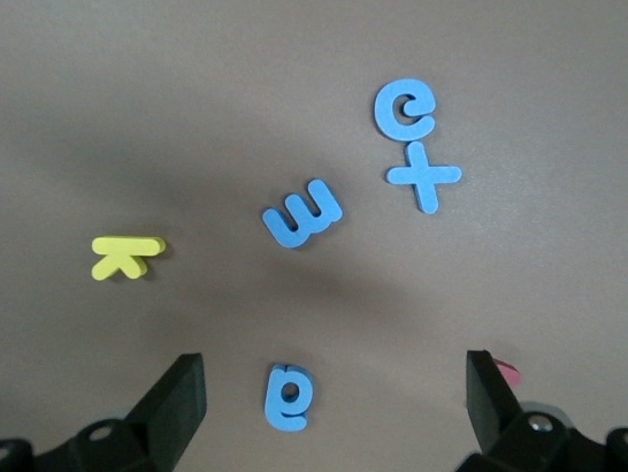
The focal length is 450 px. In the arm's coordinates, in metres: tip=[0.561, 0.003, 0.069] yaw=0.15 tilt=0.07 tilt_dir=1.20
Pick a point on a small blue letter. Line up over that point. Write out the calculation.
Small blue letter: pixel (285, 411)
Spot straight below the gripper: (339, 301)
Error right in the image ~ -0.029 m
Error up in the image ~ -0.056 m
Image right, in the arm's axes = (cos(yaw), sin(yaw)) = (cos(0.15), sin(0.15)) = (0.989, 0.149)
Image up, in the arm's axes = (-sin(yaw), cos(yaw)) = (-0.149, 0.989)
Move = error right * image right + error up * image up = -0.029 * (0.989, 0.149) + (-0.056) * (-0.149, 0.989) = (-0.020, -0.060) m
New position = tip + move = (0.561, 0.003) + (-0.020, -0.060) = (0.541, -0.057) m
Length of the move = sqrt((-0.020)**2 + (-0.060)**2) = 0.063 m
Lined up to begin with (within 0.02 m)? 0.063 >= 0.02, so no
